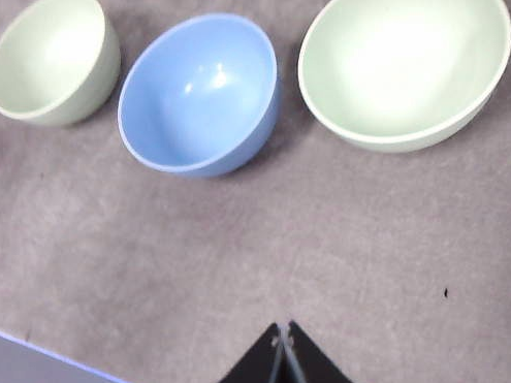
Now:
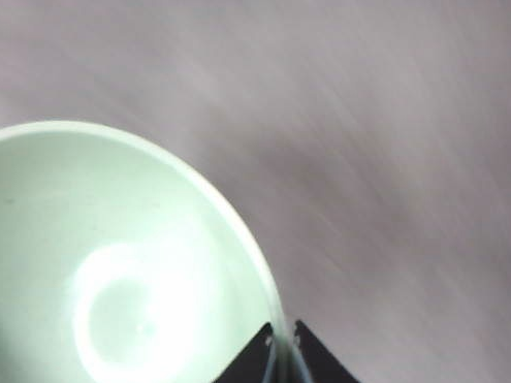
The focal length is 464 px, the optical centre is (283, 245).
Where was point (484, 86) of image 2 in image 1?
out of view
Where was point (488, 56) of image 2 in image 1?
out of view
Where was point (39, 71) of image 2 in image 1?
out of view
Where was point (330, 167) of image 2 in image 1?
out of view
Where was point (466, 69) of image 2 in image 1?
out of view
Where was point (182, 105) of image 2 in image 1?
out of view
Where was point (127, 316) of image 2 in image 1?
out of view
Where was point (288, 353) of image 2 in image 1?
on the gripper
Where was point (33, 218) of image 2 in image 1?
out of view
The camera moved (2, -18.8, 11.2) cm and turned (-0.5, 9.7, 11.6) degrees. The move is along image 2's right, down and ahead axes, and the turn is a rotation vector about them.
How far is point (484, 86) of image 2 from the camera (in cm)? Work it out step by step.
Same point in image 1: out of view, so can't triangulate
Estimated depth ≈ 25.3 cm
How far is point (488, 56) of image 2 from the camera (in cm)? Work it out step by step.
Same point in image 1: out of view, so can't triangulate
Estimated depth ≈ 25.5 cm
